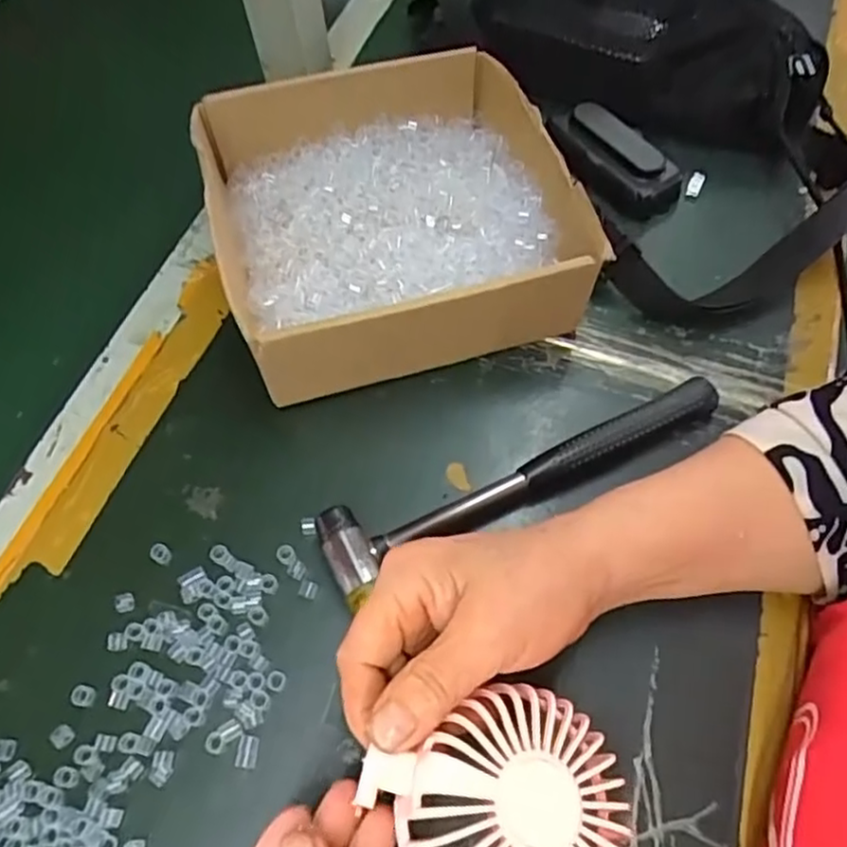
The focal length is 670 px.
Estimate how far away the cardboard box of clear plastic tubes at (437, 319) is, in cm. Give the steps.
Edge pixels: (220, 277), (581, 184)
Real span parallel to the image plane ≈ 23.9 cm
Span in pixels = √((581 − 220)² + (277 − 184)²) = 373 px
Depth = focal length × real span ÷ span in pixels = 670 × 23.9 ÷ 373 = 42.9 cm
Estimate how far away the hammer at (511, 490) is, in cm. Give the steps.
Edge pixels: (333, 578), (701, 376)
Real span parallel to the image plane ≈ 23.0 cm
Span in pixels = √((701 − 333)² + (578 − 376)²) = 420 px
Depth = focal length × real span ÷ span in pixels = 670 × 23.0 ÷ 420 = 36.7 cm
